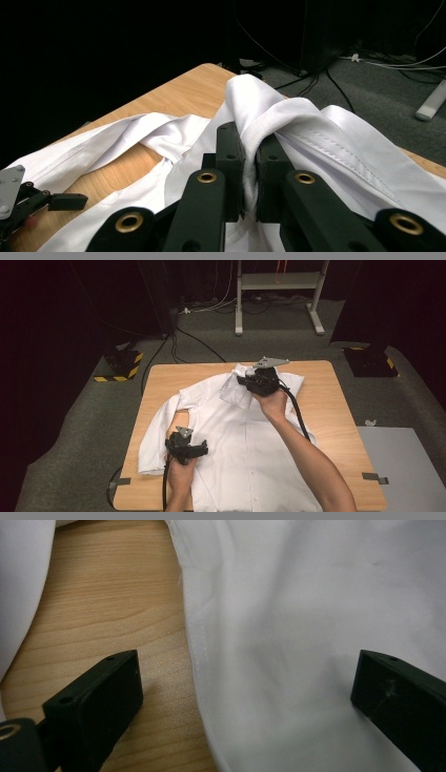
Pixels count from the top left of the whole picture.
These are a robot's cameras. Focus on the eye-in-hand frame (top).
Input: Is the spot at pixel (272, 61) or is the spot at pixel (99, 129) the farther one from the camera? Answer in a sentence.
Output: The spot at pixel (272, 61), it's more distant.
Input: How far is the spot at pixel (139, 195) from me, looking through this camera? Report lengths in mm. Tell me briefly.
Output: About 303 millimeters from the camera.
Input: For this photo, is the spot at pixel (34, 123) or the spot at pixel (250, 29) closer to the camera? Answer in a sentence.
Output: The nearer one is the spot at pixel (34, 123).
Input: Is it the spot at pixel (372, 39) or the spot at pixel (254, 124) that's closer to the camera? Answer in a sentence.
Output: The spot at pixel (254, 124) is nearer.
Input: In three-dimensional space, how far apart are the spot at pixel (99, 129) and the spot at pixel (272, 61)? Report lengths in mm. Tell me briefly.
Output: Roughly 1404 millimeters.
